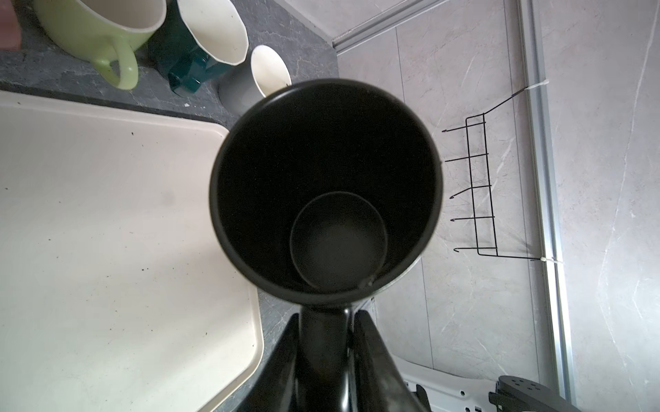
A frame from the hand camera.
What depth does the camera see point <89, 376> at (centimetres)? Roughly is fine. 23 cm
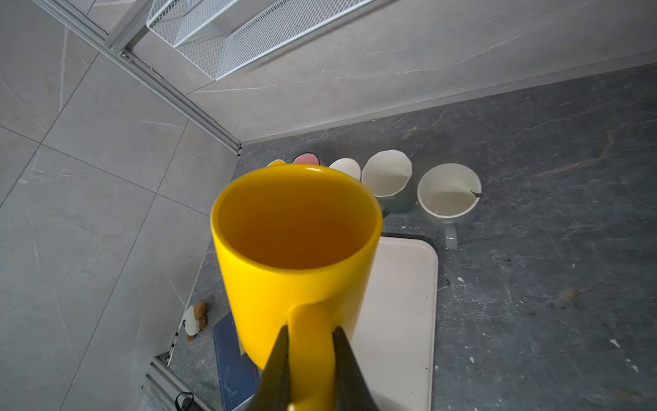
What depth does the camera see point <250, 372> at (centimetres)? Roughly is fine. 50 cm
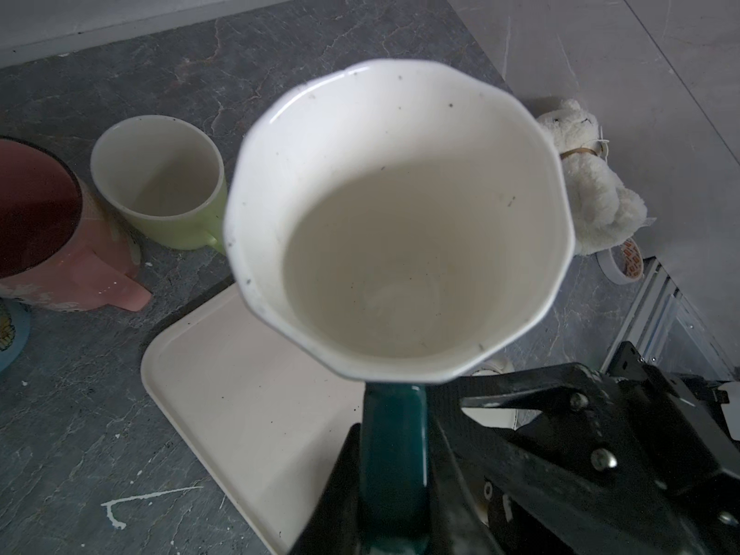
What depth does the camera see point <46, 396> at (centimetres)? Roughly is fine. 28 cm
